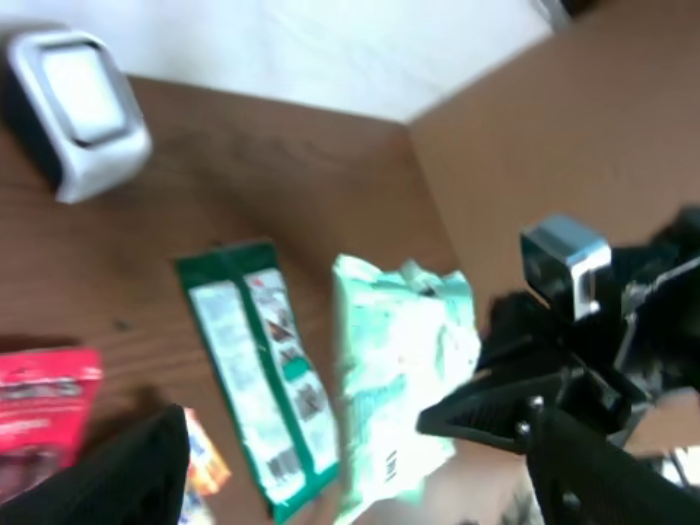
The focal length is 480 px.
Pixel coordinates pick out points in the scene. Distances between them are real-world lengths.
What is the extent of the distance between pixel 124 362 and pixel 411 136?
84.0cm

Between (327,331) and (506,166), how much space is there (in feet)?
1.868

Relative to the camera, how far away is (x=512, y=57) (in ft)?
3.099

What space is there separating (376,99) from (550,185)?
1.265 feet

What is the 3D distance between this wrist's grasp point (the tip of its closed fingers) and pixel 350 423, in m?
0.132

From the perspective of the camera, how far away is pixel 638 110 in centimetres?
83.7

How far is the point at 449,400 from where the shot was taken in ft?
0.781

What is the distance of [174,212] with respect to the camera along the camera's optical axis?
1.729 ft

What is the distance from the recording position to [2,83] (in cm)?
39.3

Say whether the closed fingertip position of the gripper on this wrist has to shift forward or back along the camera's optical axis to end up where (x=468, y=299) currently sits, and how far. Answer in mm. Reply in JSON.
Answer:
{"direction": "forward", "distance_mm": 149}

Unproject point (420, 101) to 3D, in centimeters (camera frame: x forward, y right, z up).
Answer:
(100.7, 15.1, 34.3)

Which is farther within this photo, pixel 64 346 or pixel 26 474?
pixel 64 346

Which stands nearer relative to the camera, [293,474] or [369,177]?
[293,474]

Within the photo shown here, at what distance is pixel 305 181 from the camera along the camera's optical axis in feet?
2.403

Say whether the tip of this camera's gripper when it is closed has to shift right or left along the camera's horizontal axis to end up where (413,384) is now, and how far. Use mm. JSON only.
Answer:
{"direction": "right", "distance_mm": 31}

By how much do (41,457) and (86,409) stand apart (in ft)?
0.142

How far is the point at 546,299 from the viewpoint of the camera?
0.265 m

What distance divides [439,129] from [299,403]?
0.728 metres

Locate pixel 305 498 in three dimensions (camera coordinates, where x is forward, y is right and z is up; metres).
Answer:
(0.523, -0.049, -0.261)

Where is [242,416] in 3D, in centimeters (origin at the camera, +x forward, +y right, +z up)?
(49.7, -11.2, -16.1)

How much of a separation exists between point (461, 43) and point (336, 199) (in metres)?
0.353

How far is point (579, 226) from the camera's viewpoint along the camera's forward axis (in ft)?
0.792

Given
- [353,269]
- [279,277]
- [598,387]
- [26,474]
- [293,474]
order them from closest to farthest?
[353,269]
[598,387]
[26,474]
[293,474]
[279,277]

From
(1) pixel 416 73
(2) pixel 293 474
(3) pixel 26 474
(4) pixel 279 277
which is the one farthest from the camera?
(1) pixel 416 73

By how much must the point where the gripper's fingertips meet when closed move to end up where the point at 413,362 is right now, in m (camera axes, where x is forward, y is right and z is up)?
(0.134, 0.031, -0.015)

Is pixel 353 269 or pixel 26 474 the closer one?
pixel 353 269

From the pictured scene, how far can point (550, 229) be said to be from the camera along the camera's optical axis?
9.72 inches
